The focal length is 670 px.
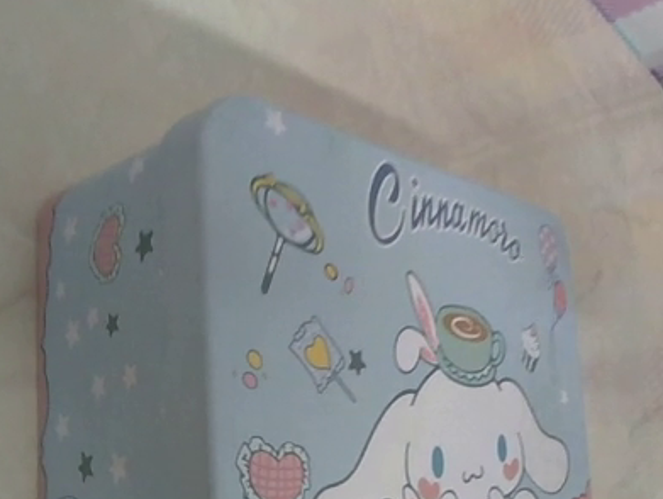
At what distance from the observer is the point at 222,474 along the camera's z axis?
121mm

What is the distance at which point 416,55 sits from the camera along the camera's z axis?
34.4cm

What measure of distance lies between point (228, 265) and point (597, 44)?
0.533 m

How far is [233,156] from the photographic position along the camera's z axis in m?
0.138

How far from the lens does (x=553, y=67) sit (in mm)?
485

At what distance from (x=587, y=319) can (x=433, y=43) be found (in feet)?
0.724

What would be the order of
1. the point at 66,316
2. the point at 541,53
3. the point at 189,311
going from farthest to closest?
the point at 541,53, the point at 66,316, the point at 189,311

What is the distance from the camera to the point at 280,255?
14.3 cm

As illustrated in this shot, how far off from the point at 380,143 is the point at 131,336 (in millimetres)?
187

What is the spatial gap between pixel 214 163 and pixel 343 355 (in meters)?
0.051

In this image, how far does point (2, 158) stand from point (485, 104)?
0.280 meters

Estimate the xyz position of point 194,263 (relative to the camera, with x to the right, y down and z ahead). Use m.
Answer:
(-0.026, 0.003, 0.129)

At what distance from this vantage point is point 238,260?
5.29 inches

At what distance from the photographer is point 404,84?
1.085 ft

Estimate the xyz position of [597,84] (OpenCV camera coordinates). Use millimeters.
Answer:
(223, -138, 552)

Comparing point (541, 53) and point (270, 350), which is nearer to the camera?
point (270, 350)

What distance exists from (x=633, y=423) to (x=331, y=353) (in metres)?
0.425

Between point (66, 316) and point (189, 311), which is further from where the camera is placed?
point (66, 316)

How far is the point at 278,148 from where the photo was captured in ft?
0.486

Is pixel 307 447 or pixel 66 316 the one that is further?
pixel 66 316

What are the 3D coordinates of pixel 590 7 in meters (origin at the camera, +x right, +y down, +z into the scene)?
(0.223, -0.207, 0.573)

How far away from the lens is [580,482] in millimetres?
232

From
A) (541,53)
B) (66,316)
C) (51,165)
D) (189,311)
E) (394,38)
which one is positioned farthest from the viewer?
(541,53)
